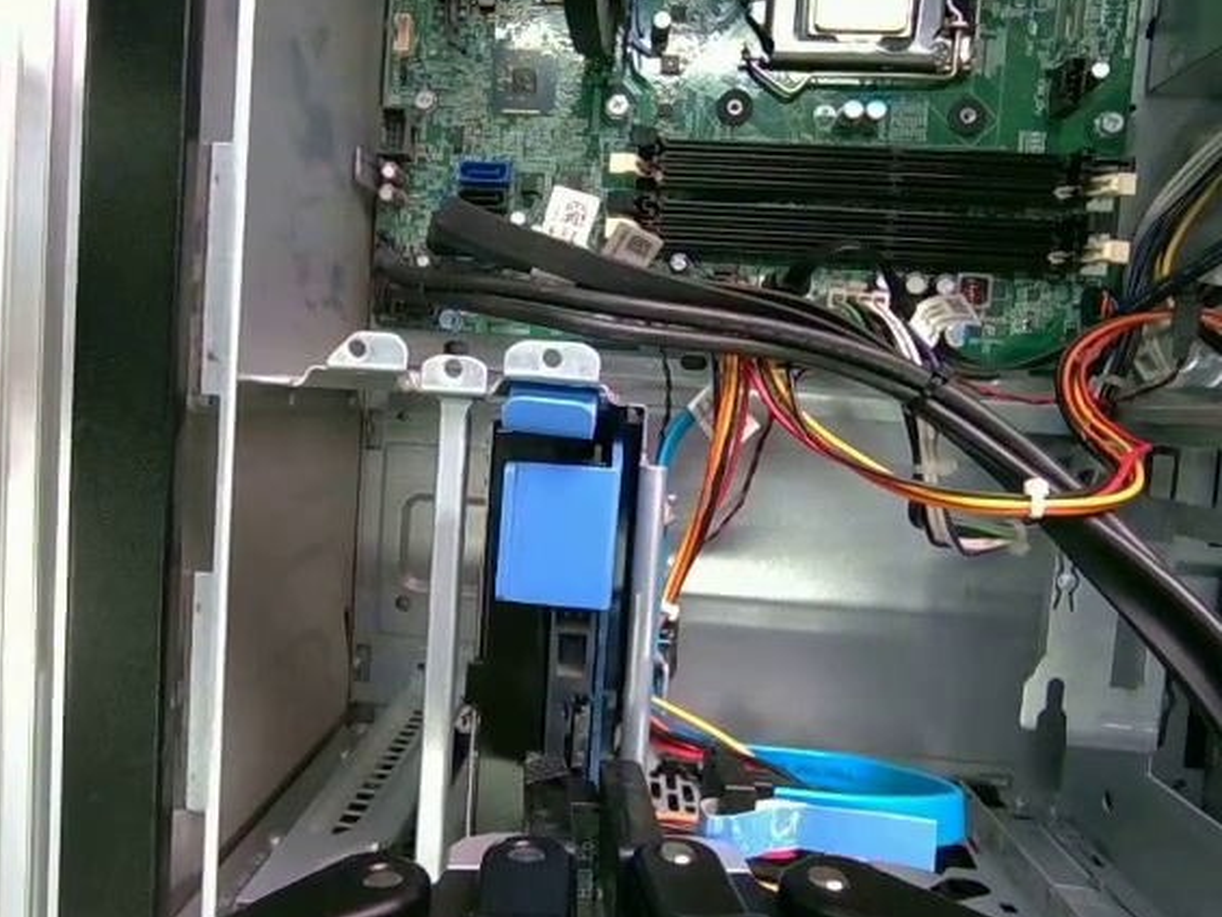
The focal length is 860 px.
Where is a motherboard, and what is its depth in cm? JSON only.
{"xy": [844, 104], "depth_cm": 27.6}
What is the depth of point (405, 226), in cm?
30.0
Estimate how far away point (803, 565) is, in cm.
30.7
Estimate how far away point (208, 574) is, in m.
0.15
